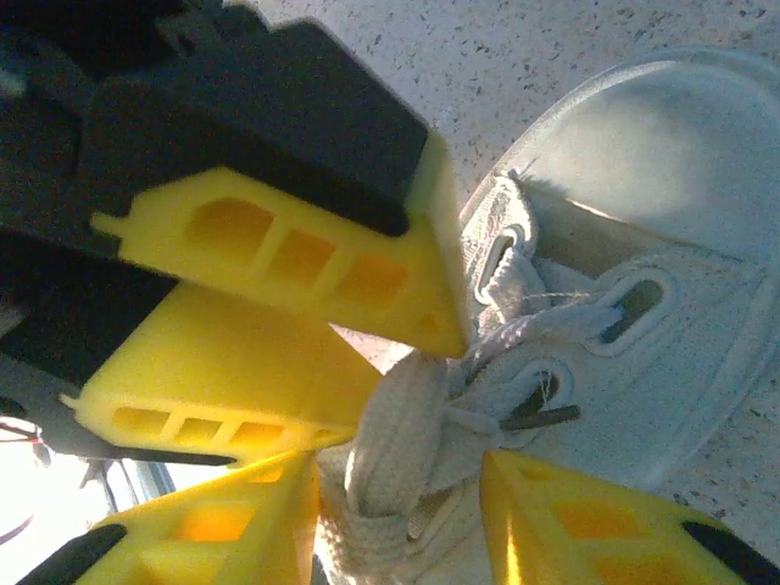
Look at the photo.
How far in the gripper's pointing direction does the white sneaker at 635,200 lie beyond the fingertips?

That'd be 4.4 centimeters.

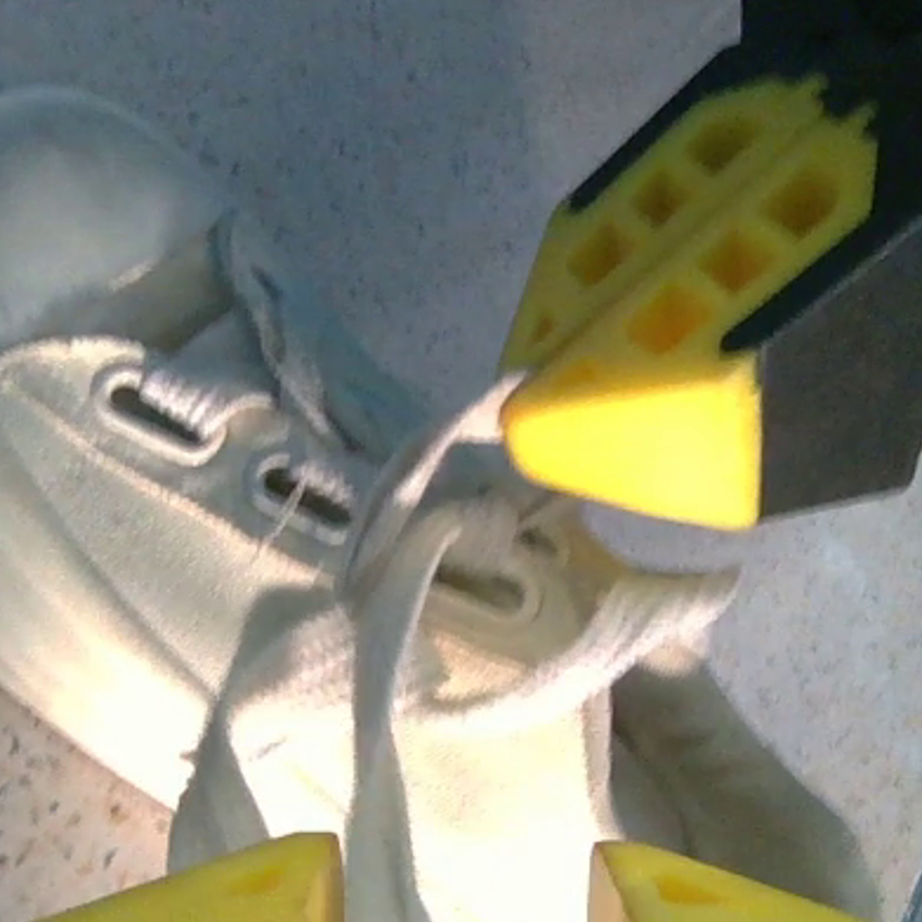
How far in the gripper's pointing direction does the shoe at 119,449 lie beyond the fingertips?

That'd be 8.5 centimeters.

